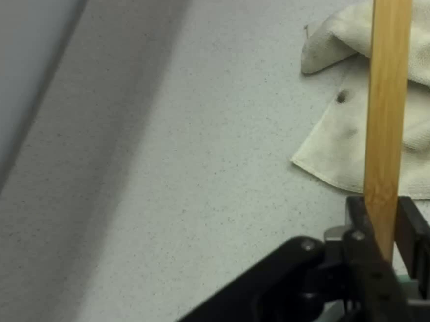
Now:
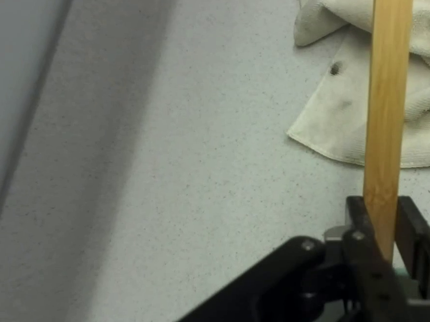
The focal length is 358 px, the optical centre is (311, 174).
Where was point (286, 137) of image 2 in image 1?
[290, 164]
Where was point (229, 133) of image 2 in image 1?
[230, 157]
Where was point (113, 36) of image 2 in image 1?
[116, 57]
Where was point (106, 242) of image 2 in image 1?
[93, 267]
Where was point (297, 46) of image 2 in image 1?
[303, 73]
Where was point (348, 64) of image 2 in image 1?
[355, 92]
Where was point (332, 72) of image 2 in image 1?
[338, 100]
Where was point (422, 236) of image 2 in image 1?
on the gripper
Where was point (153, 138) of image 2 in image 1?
[150, 160]
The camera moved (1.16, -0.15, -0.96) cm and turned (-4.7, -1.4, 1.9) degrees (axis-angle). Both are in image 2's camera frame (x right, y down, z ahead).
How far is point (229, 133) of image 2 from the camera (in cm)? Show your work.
Same point in image 1: (230, 157)
Lens distortion: small
Without the rotation = (230, 157) rotated by (4.7, 1.4, -1.9) degrees = (238, 130)
Disparity in x = 238 - 229 = 9 px, too small to triangulate
Estimated depth ≈ 39.4 cm
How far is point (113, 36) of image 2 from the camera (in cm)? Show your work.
Same point in image 1: (116, 57)
Lens distortion: small
Without the rotation = (116, 57) rotated by (4.7, 1.4, -1.9) degrees = (117, 32)
Disparity in x = 117 - 113 = 4 px, too small to triangulate
Estimated depth ≈ 46.0 cm
